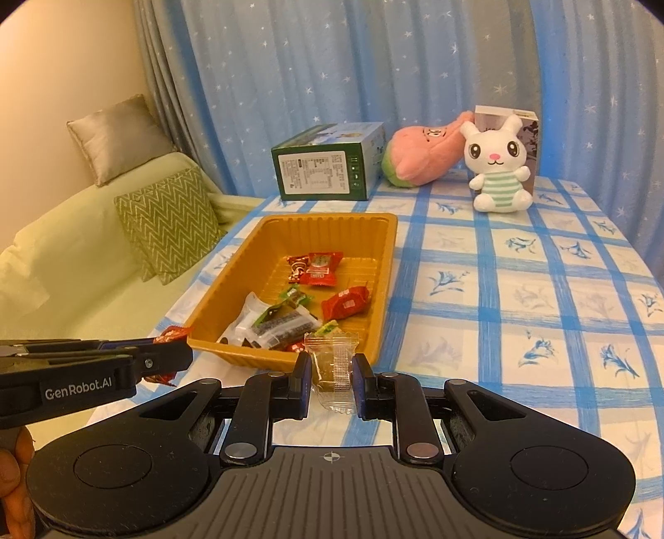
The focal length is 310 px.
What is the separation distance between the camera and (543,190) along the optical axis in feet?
1.937

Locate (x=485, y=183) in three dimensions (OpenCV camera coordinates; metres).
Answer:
(0.289, -0.193, 0.505)

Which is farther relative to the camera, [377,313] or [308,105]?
[308,105]

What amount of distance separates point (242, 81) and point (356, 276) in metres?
1.072

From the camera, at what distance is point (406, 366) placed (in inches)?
12.49

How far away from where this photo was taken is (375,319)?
0.290 metres

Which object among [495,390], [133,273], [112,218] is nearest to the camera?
[495,390]

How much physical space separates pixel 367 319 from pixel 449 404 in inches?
11.41

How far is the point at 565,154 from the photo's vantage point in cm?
60.6

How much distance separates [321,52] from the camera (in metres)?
0.757

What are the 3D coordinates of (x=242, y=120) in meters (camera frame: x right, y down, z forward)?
(-0.377, -0.712, 1.156)

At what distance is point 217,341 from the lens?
0.352 meters

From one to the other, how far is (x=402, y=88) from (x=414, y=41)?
15.4 cm

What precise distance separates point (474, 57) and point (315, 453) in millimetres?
855

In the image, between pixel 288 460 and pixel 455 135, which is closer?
pixel 288 460

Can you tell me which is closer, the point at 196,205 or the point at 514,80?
the point at 514,80

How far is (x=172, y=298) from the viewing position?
105.1 cm

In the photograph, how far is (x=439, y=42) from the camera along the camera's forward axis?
2.023 feet

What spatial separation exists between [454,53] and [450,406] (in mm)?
919

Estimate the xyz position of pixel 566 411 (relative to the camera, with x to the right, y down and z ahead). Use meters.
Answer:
(0.238, 0.126, 0.228)

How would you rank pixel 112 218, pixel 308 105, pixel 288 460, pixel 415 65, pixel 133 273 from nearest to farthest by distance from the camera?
pixel 288 460
pixel 415 65
pixel 308 105
pixel 112 218
pixel 133 273

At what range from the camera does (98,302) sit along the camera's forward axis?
107.0 centimetres

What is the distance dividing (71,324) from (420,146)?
1430 millimetres
